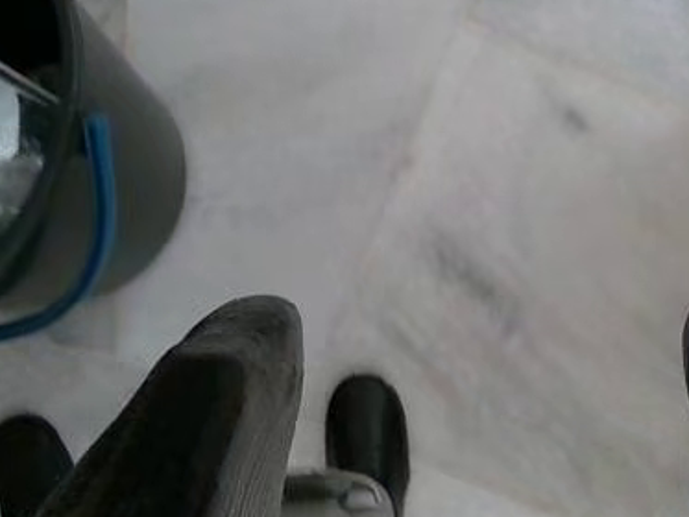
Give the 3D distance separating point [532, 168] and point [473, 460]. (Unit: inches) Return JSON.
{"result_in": 10.5}
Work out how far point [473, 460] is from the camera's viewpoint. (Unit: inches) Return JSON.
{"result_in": 25.8}
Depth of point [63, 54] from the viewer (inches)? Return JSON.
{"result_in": 17.7}
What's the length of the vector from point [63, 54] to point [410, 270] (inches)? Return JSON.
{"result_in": 13.6}
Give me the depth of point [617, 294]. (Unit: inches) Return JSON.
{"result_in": 26.2}
